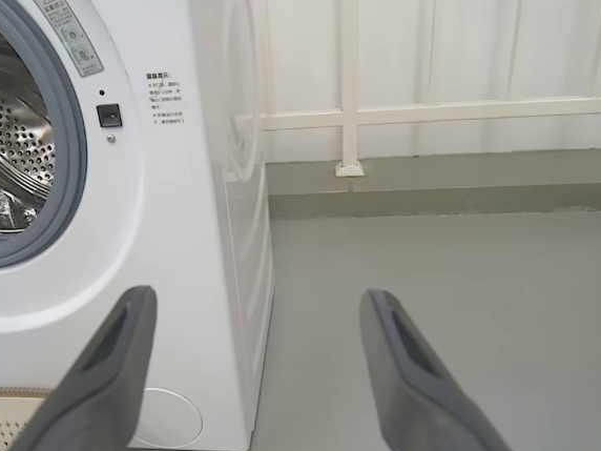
Distance of pixel 330,230 from the lens?

~1.25 m

What's the z-distance of pixel 342,171 from the camera?

~1.34 m

How far back from the lens is pixel 584,150?

~1.42 m

I want to know how far pixel 395,91 is from the camera.

~1.31 m

Please give distance of pixel 330,230 from pixel 584,150.

~0.71 m

From the camera's viewpoint, is pixel 583,146 closer in than pixel 139,18? Reply YES or NO.

NO

Could you estimate how far pixel 84,425 is from the camera?

~0.07 m

